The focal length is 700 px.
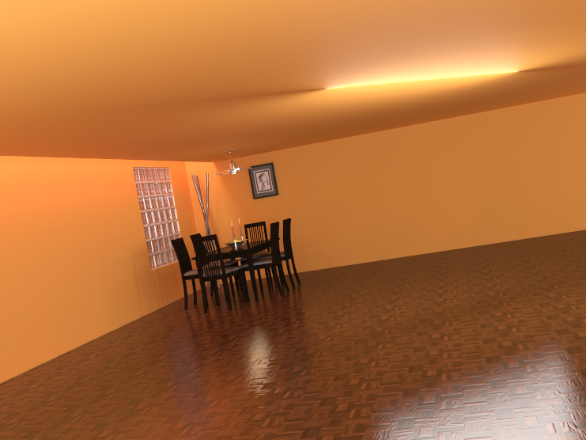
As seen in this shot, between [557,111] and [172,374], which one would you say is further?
[557,111]

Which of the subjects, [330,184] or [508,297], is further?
[330,184]

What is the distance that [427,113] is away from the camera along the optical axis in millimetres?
7868

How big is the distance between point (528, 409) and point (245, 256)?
16.2 ft

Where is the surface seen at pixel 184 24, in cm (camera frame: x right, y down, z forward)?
(-39, -70, 253)

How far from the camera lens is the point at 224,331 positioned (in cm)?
609

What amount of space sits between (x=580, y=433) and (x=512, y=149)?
22.5ft

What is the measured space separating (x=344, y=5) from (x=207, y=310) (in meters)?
5.36

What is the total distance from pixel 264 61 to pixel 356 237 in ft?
20.5

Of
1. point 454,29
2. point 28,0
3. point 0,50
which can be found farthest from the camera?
point 454,29

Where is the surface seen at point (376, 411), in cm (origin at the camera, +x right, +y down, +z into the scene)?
(39, 88, 322)

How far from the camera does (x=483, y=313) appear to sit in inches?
194

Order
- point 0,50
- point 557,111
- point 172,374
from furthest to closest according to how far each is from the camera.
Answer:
point 557,111, point 172,374, point 0,50

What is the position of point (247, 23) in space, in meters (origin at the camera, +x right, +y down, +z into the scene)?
(-0.17, -0.74, 2.66)

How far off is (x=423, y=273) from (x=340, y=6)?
17.0 ft

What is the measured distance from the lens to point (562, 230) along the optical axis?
8.90 m

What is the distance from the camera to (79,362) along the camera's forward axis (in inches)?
230

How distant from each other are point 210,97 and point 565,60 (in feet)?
9.20

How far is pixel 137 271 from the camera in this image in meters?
8.08

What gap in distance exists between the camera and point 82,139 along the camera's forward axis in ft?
17.0

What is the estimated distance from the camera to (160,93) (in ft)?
12.6

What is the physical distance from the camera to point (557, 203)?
8.90 meters
